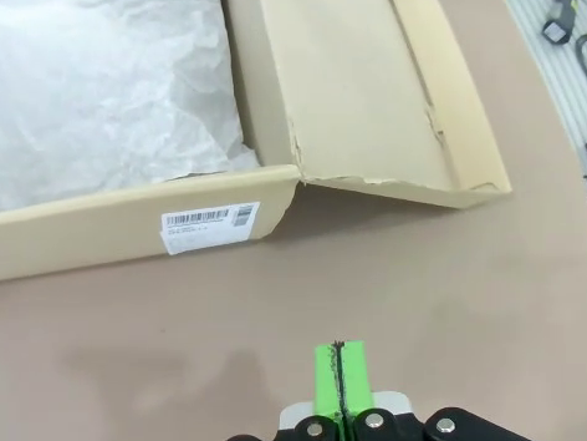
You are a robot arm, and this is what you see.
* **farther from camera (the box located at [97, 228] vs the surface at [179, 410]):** the surface at [179, 410]
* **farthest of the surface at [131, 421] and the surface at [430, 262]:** the surface at [430, 262]
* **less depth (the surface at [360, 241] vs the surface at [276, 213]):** the surface at [276, 213]
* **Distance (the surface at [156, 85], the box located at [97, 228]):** 3.2 inches
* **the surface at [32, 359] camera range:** 10.2 inches
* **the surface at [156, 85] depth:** 8.8 inches
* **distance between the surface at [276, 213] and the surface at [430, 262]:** 6.4 inches
